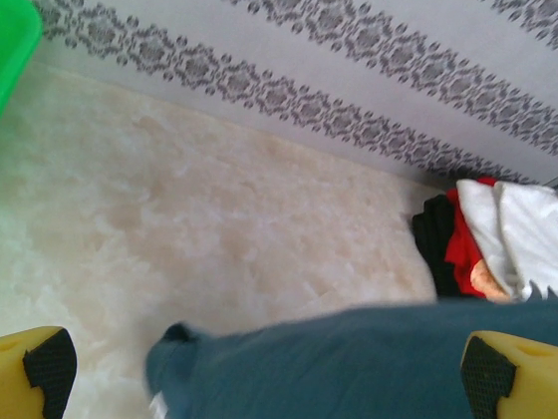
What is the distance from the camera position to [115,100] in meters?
0.501

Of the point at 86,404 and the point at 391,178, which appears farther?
the point at 391,178

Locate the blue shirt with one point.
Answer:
[351, 363]

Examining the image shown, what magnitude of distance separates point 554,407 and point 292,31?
1.588ft

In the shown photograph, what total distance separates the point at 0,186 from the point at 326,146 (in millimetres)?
466

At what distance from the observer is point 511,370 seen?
0.079 m

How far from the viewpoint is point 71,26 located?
441 mm

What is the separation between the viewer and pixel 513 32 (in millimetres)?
513

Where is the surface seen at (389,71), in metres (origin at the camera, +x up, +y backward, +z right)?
(0.192, -0.547, 0.153)

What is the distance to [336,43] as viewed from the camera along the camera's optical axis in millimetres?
501

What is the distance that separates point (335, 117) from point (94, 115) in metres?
0.344

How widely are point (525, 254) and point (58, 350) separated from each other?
0.631 meters

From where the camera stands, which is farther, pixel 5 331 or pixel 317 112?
pixel 317 112

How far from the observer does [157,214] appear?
1.471 ft

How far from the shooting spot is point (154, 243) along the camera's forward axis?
0.427 metres

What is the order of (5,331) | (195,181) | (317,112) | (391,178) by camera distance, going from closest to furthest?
(5,331) < (195,181) < (317,112) < (391,178)

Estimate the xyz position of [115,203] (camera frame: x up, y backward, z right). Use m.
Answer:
(0.007, -0.428, -0.182)

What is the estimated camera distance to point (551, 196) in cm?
63.8
